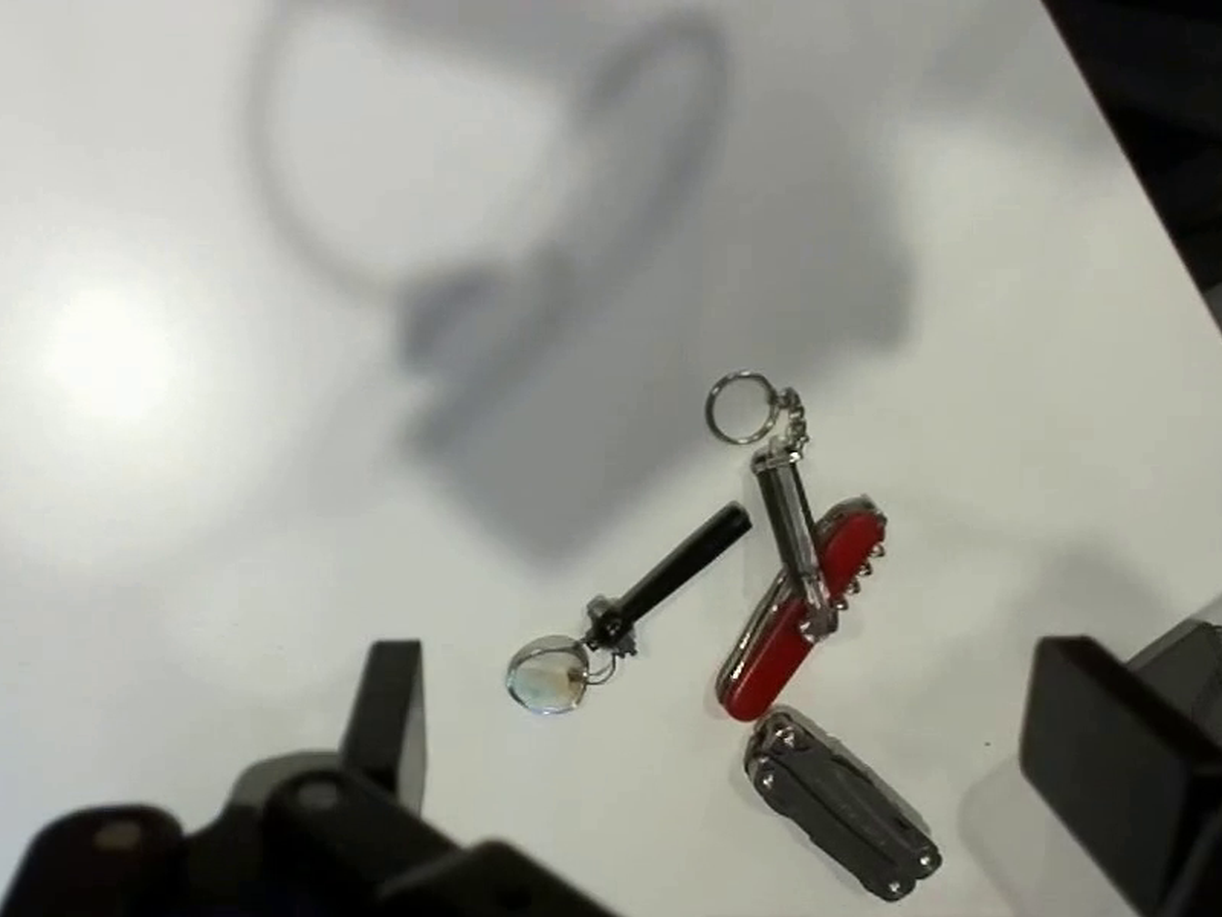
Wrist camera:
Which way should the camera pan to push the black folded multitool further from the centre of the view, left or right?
Left.
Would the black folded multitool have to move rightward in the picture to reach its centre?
No.
